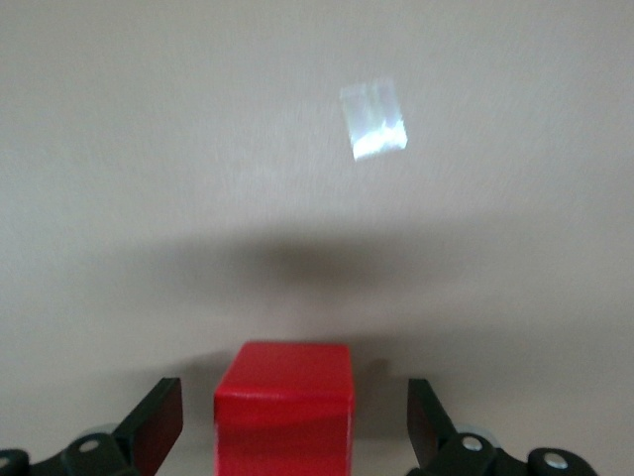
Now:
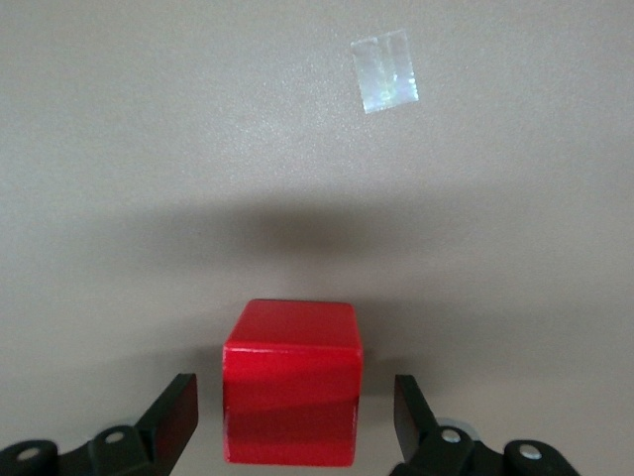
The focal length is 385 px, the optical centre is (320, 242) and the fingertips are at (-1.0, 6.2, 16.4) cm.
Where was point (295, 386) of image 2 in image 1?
[287, 430]
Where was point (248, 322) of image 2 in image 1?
[242, 365]
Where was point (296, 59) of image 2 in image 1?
[288, 109]
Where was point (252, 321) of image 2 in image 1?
[246, 364]
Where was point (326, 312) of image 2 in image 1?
[322, 352]
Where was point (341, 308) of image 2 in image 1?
[335, 351]
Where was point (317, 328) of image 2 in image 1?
[311, 370]
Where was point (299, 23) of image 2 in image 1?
[290, 76]
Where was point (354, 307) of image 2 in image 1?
[350, 346]
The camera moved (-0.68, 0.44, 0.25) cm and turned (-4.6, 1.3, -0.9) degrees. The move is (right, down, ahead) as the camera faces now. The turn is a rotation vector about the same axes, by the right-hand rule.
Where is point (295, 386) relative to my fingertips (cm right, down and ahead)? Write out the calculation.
Same point in image 1: (287, 430)
Lens distortion: small
Without the rotation = (287, 430) rotated by (4.6, -1.3, 0.9) degrees = (277, 393)
Shift in x = 277 - 295 = -18 px
Pixels from centre = 277 - 320 = -43 px
Depth = (focal length * move right - pixels from centre * move ahead) / shift = (385 * (-0.68) - (-43) * 0.25) / (-18) = (-261.8 - (-10.75)) / (-18) = -251.05 / (-18) = 13.9 cm
Right of the camera = (x - centre x) * depth / focal length = (295 - 320) * 13.9 / 385 = -0.9 cm
Down from the camera = (y - centre y) * depth / focal length = (386 - 242) * 13.9 / 385 = 5.2 cm
From the fingertips = (right, down, depth) - fingertips = (-0.9, 5.2, 13.9) - (-1.0, 6.2, 16.4) = (0.1, -1.0, -2.5) cm
Between the fingers? maybe
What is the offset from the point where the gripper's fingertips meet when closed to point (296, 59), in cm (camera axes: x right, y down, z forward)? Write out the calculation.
Same point in image 1: (288, 109)
Lens distortion: small
Without the rotation = (288, 109) rotated by (4.6, -1.3, 0.9) degrees = (280, 72)
Shift in x = 280 - 296 = -16 px
Pixels from centre = 280 - 320 = -40 px
Depth = (focal length * move right - pixels from centre * move ahead) / shift = (385 * (-0.68) - (-40) * 0.25) / (-16) = (-261.8 - (-10)) / (-16) = -251.8 / (-16) = 15.7 cm
Right of the camera = (x - centre x) * depth / focal length = (296 - 320) * 15.7 / 385 = -1.0 cm
Down from the camera = (y - centre y) * depth / focal length = (59 - 242) * 15.7 / 385 = -7.5 cm
From the fingertips = (right, down, depth) - fingertips = (-1.0, -7.5, 15.7) - (-1.0, 6.2, 16.4) = (0.0, -13.7, -0.7) cm
Between the fingers? no
